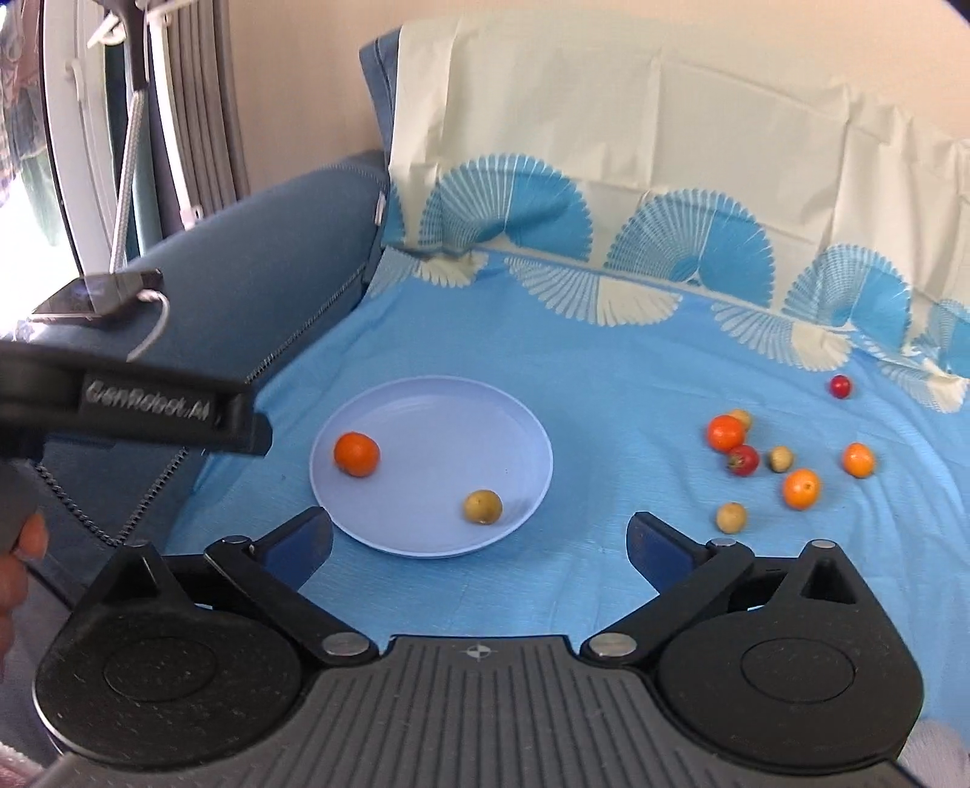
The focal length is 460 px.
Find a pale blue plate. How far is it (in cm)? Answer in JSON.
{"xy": [449, 439], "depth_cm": 39.0}
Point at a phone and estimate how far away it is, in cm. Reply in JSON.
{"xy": [109, 288], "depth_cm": 28.3}
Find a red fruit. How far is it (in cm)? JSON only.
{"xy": [742, 458], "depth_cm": 35.7}
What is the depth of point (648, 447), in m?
0.396
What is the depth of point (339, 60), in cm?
66.3
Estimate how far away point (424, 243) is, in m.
0.645
